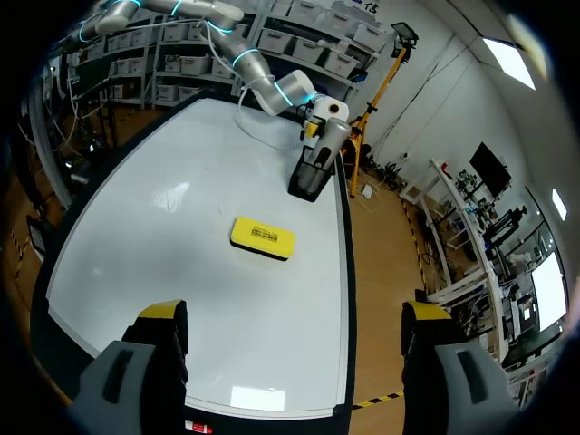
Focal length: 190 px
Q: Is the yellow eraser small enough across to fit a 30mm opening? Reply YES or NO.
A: NO
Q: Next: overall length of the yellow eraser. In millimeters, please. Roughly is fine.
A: 110mm
